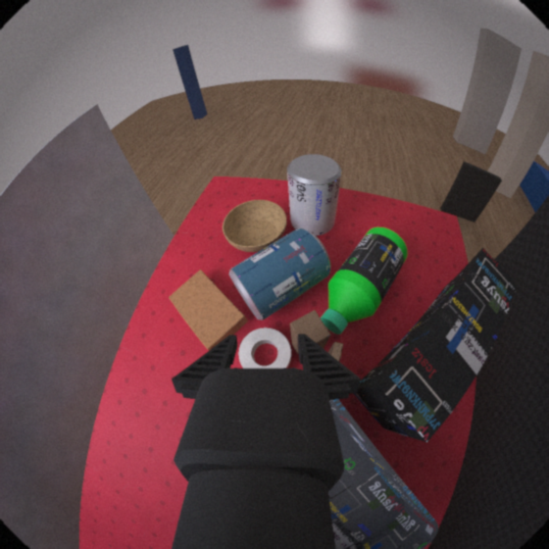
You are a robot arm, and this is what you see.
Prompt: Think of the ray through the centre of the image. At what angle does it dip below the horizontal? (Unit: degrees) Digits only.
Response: 60

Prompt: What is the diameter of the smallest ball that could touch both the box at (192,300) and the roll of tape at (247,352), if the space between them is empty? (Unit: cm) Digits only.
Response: 2.0

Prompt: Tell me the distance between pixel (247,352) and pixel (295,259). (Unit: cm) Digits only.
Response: 12.3

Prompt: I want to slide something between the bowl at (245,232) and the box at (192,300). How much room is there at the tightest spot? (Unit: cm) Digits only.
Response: 5.8

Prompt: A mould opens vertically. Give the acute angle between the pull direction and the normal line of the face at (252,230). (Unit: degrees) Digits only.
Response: 0

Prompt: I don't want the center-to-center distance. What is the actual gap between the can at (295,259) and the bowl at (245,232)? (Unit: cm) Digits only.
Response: 1.5

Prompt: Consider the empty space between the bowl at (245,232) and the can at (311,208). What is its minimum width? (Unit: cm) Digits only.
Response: 1.0

